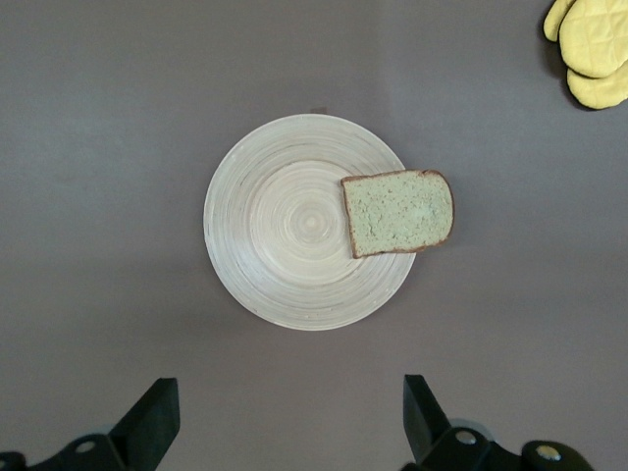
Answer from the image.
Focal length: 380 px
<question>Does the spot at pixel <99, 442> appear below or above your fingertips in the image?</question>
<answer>below</answer>
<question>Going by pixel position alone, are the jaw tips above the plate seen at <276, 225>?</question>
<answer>no</answer>
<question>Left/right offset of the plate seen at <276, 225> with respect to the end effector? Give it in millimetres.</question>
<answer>left by 51</answer>
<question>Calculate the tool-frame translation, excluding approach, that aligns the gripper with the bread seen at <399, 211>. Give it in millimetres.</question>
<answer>right by 121, up by 69</answer>
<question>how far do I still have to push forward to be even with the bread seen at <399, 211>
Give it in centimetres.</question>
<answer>35.5</answer>
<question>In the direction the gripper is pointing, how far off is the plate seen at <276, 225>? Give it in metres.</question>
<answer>0.403</answer>
